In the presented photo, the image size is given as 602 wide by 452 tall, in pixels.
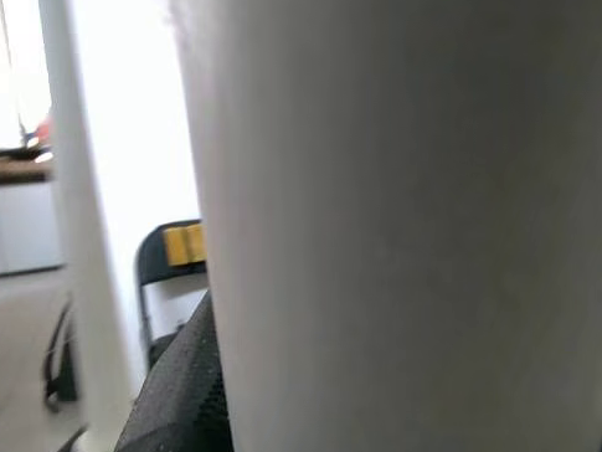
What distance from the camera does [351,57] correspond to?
0.042 meters

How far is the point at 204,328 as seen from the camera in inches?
2.91

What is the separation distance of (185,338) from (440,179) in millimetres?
46

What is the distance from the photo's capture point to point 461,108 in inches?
1.66

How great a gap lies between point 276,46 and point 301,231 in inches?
0.70

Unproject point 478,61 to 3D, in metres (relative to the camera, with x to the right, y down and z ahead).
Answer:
(0.015, -0.014, 0.041)

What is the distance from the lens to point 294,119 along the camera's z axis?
0.046 meters

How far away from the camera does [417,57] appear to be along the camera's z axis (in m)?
0.041

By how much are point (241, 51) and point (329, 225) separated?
18mm

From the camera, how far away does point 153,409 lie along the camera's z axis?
64 mm

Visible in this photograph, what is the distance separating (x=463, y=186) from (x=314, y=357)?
0.081 ft

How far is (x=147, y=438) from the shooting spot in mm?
61

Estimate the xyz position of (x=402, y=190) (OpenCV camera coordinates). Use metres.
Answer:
(0.009, -0.003, 0.045)

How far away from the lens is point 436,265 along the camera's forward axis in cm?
4.8

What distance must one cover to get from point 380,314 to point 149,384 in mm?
36

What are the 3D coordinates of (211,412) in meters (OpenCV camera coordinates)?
(-0.011, 0.023, 0.064)

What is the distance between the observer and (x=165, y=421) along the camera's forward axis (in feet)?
0.204
